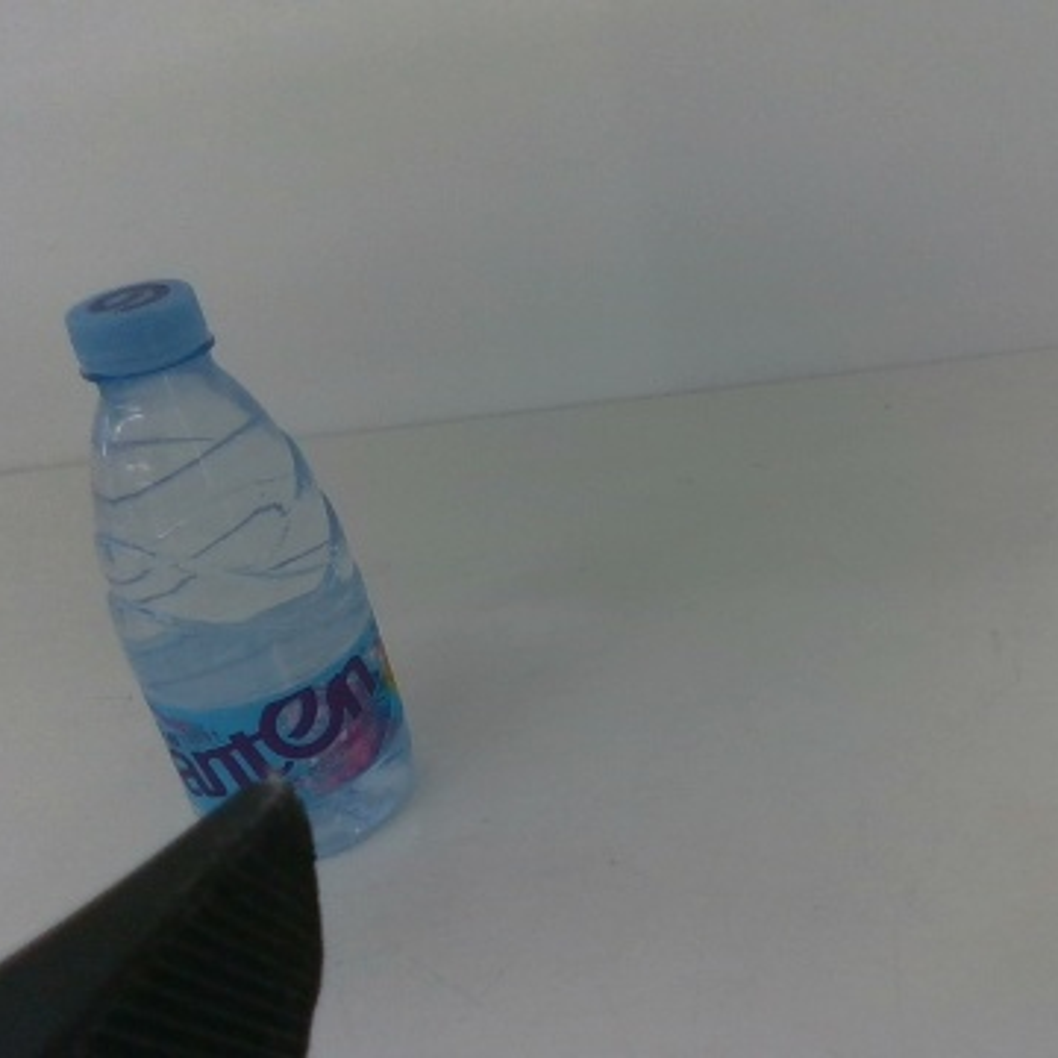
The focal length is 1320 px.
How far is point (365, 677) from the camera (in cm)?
37.1
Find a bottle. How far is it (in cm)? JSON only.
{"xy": [242, 574], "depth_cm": 34.0}
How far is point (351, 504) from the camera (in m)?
0.596
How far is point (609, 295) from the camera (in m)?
0.619
